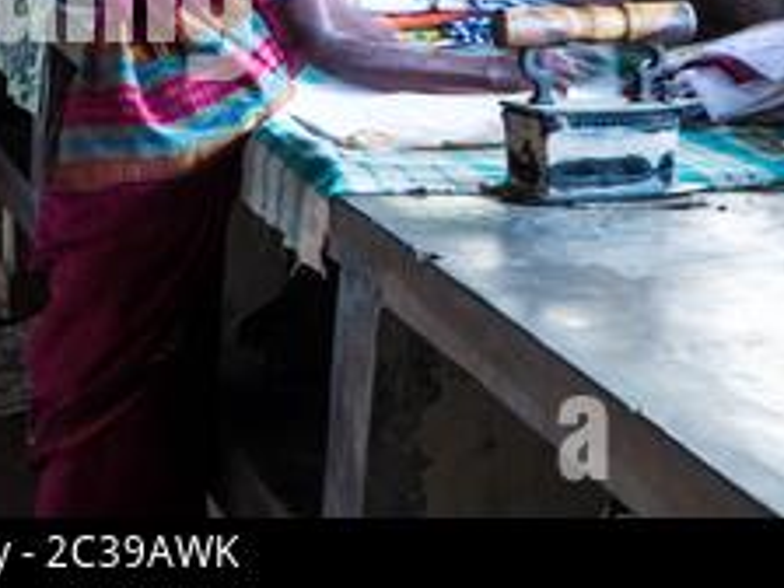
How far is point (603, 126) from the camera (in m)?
3.027
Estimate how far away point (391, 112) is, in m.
3.532
